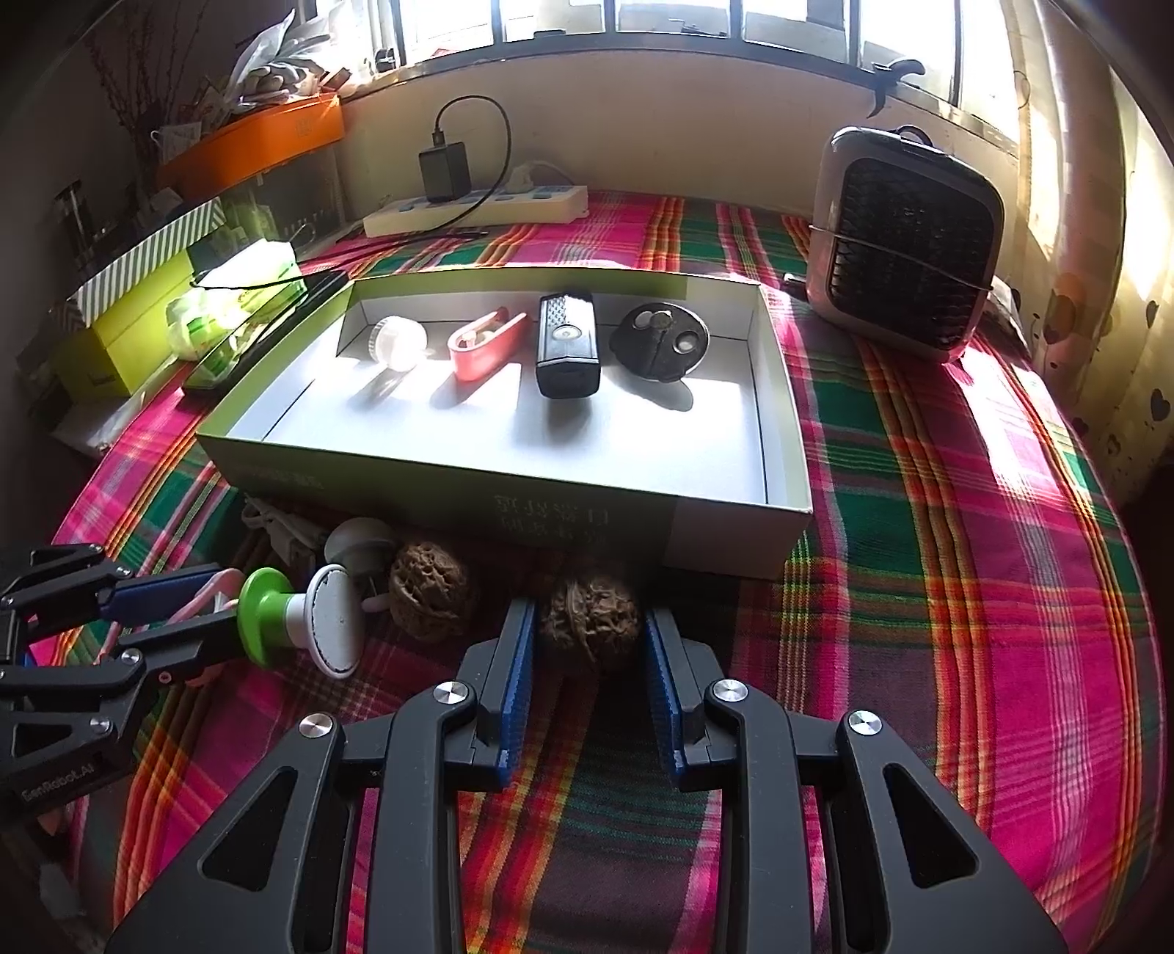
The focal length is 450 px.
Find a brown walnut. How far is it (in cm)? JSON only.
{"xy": [591, 624], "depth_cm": 10.6}
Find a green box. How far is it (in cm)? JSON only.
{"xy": [440, 478], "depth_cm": 12.9}
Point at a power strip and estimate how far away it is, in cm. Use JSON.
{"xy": [478, 208], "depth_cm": 38.3}
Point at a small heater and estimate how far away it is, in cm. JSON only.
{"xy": [905, 242], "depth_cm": 17.1}
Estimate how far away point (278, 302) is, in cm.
31.8
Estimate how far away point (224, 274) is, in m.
0.278
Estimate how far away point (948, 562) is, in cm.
13.3
